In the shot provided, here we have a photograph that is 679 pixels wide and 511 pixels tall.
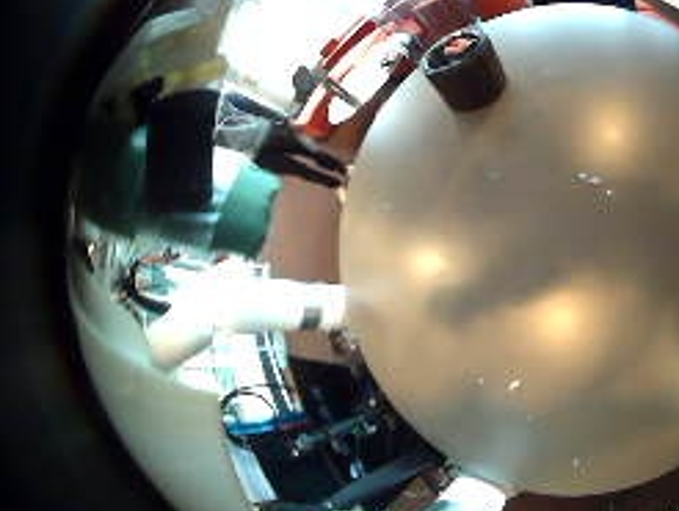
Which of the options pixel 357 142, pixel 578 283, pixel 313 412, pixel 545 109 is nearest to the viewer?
pixel 578 283

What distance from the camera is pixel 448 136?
0.27 m

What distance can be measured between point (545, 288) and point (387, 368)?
27.2 centimetres

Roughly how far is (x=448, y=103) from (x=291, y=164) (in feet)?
5.63

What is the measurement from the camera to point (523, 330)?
15.2 centimetres

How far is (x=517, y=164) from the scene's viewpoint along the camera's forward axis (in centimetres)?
17.1

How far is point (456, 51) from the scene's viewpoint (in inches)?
6.97

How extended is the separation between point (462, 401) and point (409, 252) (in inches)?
8.91

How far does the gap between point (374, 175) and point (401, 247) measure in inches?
7.25

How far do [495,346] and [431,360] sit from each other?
9.6 centimetres

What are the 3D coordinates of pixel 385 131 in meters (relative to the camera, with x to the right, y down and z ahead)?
(0.081, -0.277, 0.417)

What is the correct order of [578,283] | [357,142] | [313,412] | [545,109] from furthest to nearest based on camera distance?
[357,142]
[313,412]
[545,109]
[578,283]

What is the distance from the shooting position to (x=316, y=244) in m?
2.45

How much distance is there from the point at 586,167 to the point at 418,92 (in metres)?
0.38

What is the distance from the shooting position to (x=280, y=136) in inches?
62.02

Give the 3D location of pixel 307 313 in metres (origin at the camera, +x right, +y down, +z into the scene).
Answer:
(-0.065, 0.109, 0.417)

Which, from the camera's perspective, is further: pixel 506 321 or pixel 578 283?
pixel 506 321

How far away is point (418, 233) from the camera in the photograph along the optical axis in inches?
11.68

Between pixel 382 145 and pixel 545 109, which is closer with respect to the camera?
pixel 545 109

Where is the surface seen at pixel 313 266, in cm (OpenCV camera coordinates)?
(-29.2, 12.1, 243.4)

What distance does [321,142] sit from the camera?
2754 millimetres

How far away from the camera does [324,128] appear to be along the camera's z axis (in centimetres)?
258.0
